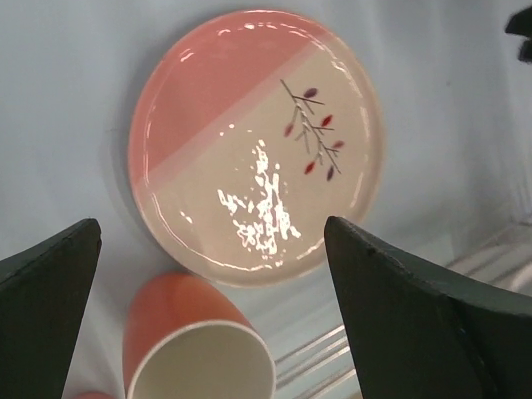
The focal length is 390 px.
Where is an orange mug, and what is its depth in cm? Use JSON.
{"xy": [197, 361], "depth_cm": 27.7}
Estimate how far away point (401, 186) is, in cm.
35.1
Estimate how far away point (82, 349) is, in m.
0.283
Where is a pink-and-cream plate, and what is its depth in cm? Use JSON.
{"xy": [257, 132], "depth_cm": 29.7}
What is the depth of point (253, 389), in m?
0.231
